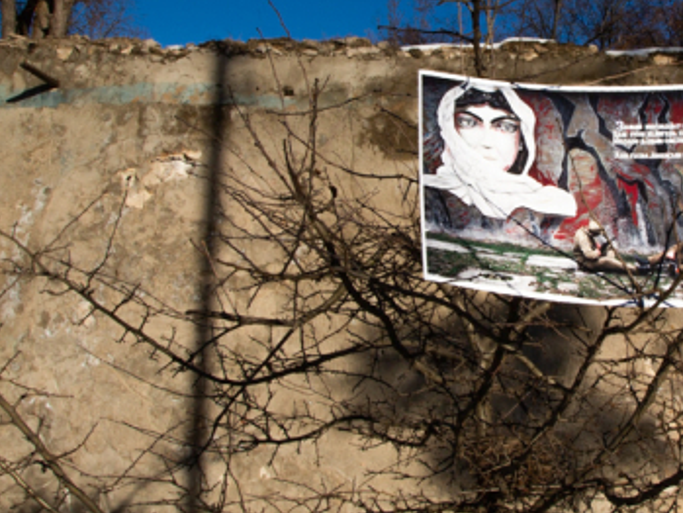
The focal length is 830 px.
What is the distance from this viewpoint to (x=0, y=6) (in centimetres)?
1026

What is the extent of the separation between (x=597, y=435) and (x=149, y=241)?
2285 millimetres

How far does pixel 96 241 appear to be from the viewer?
415 centimetres

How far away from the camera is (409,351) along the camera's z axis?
2.20 m

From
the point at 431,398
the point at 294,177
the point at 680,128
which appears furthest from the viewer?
the point at 431,398

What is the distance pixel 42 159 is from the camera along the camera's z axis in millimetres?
4276

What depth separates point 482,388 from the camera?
210 cm

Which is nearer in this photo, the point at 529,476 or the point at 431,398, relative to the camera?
the point at 529,476

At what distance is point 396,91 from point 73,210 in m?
1.72

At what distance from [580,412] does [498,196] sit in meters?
1.42

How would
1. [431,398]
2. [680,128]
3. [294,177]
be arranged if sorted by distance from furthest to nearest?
1. [431,398]
2. [680,128]
3. [294,177]

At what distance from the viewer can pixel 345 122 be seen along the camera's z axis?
412 cm

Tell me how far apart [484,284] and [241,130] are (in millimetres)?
2389

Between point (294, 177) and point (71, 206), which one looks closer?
point (294, 177)

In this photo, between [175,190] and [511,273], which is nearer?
[511,273]

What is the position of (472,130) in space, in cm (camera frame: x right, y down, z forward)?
(36, -35, 226)

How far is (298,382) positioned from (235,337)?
37cm

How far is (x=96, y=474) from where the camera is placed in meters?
3.94

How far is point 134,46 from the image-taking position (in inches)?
173

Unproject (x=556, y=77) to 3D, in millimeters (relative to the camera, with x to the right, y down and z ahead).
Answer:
(1050, -874, 3982)

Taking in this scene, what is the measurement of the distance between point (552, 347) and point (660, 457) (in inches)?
26.0

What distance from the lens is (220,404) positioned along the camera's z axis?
3.70 m

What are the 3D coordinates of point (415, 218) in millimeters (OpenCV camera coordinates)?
(260, -134, 2874)
